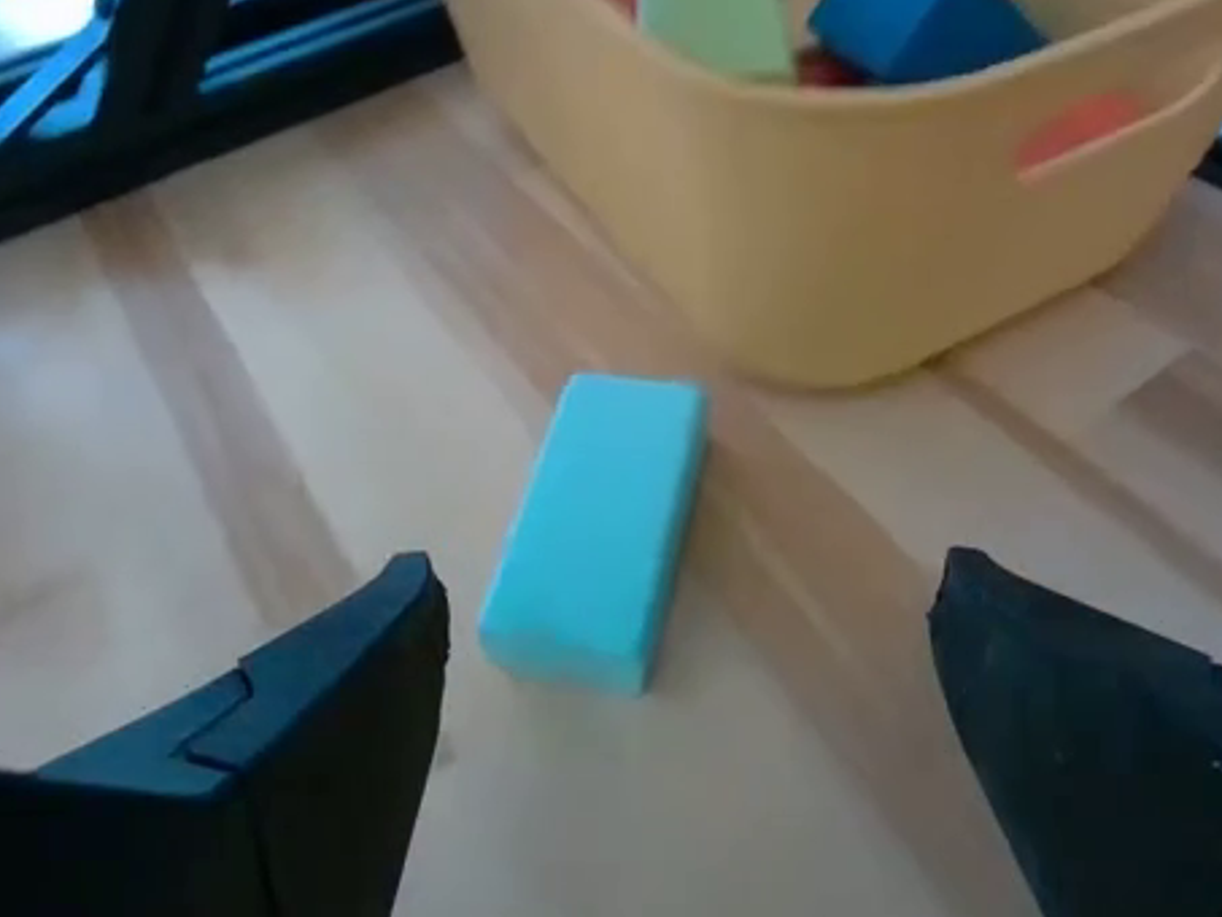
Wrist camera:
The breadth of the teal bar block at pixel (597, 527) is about 0.030 metres.
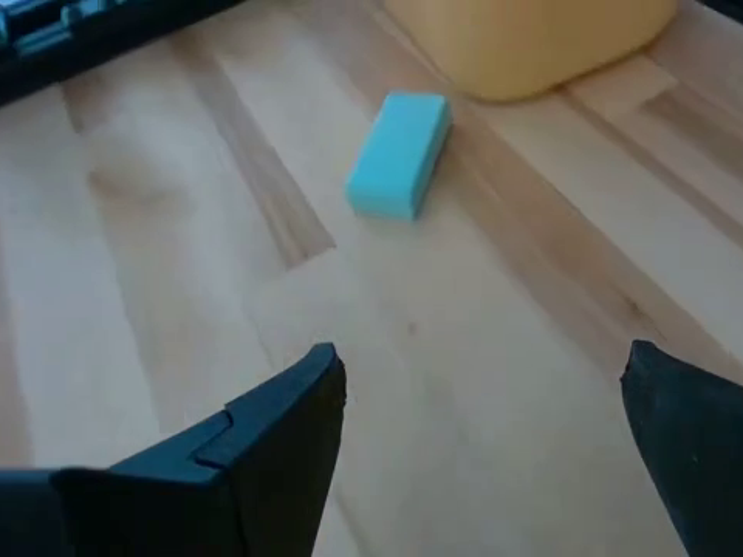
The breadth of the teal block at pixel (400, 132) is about 0.032 metres.
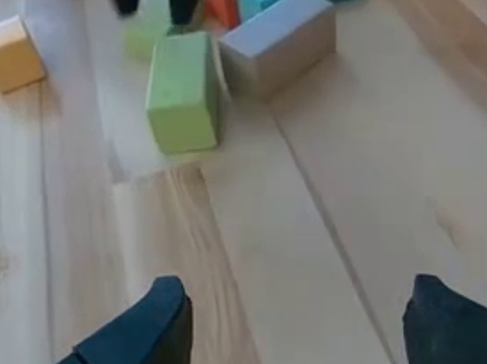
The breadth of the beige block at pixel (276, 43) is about 0.040 metres.
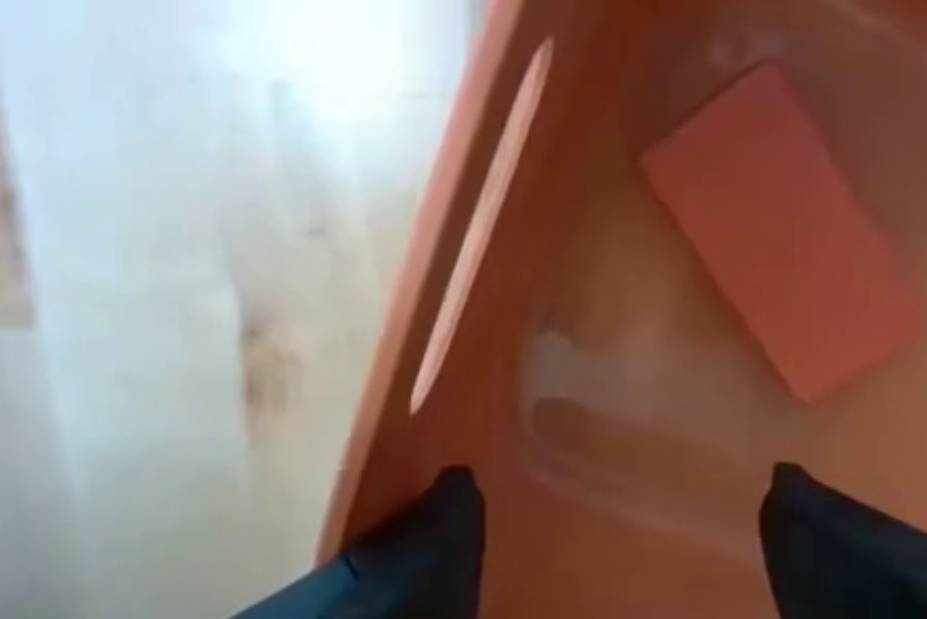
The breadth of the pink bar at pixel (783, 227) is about 0.033 metres.
